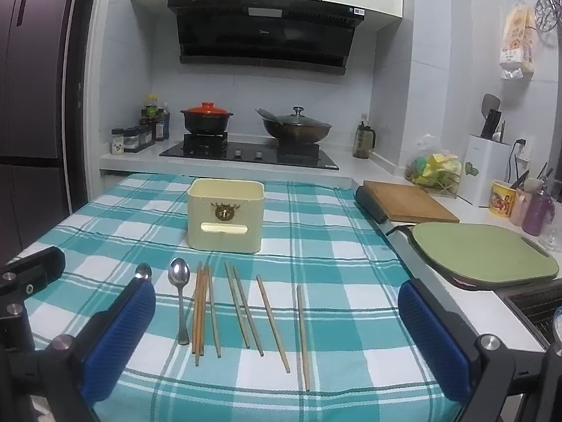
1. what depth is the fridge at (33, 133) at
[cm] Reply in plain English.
The estimated depth of the fridge at (33, 133) from the camera is 96 centimetres.
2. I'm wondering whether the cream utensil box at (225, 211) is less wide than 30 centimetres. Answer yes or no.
Yes.
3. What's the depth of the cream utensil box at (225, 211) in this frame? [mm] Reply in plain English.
Relative to the camera, the cream utensil box at (225, 211) sits at a depth of 588 millimetres.
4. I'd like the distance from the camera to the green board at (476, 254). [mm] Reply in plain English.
The camera sees the green board at (476, 254) at a depth of 514 millimetres.
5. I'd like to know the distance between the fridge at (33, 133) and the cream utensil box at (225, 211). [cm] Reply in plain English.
The real-world distance between the fridge at (33, 133) and the cream utensil box at (225, 211) is approximately 108 centimetres.
